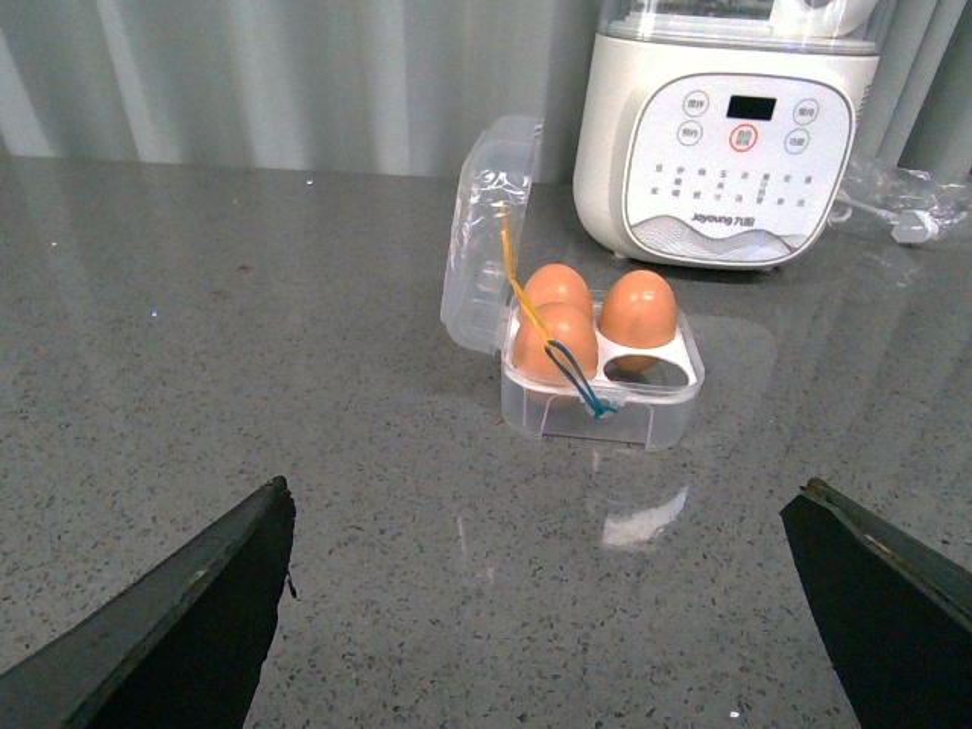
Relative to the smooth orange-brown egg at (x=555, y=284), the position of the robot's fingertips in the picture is lower.
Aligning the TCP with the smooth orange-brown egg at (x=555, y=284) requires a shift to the right.
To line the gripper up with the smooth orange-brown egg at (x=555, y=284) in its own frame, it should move 28 mm right and 52 mm down.
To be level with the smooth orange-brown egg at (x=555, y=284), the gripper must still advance 227 mm.
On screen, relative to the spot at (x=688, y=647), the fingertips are higher.
